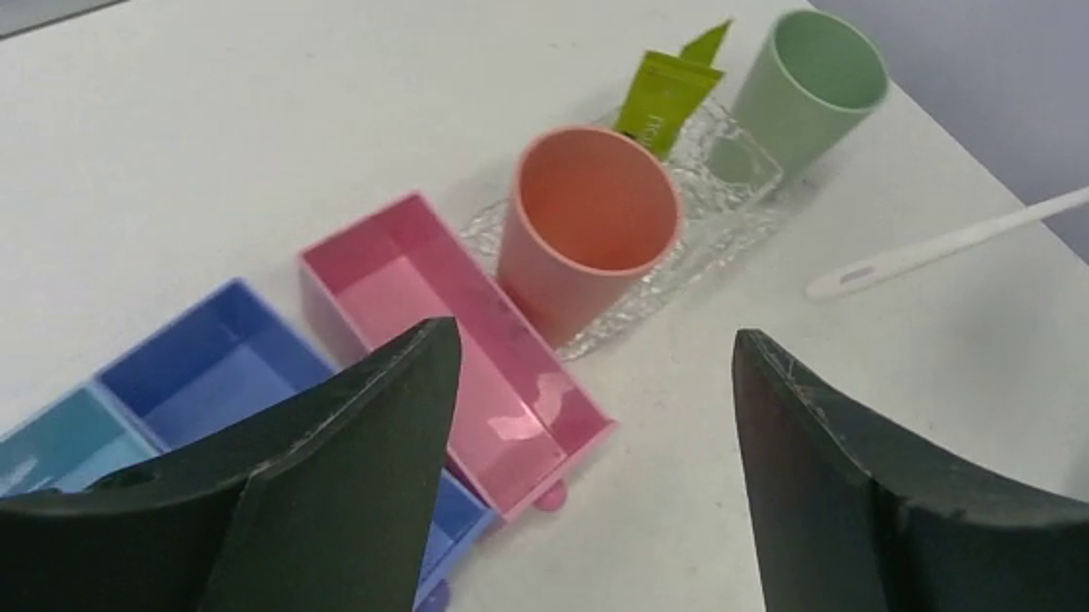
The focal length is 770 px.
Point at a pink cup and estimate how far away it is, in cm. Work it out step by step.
Location: (594, 216)
Endpoints: (502, 286), (649, 154)
Size in pixels = √((649 - 502)² + (286 - 154)²) = 198 px
Physical size ≈ 10.5 cm
Distance from the camera = focal length · physical size / size in pixels = 770 · 10.5 / 198 = 40.8 cm
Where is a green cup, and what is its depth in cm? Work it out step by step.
Location: (813, 51)
Endpoints: (748, 132), (860, 34)
Size in pixels = √((860 - 748)² + (132 - 34)²) = 149 px
Physical size ≈ 10.2 cm
Distance from the camera = focal length · physical size / size in pixels = 770 · 10.2 / 149 = 52.7 cm
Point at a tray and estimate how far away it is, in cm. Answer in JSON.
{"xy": [74, 440], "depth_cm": 34.0}
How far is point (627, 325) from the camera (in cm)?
49.9
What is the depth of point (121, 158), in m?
0.44
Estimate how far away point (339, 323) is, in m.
0.38
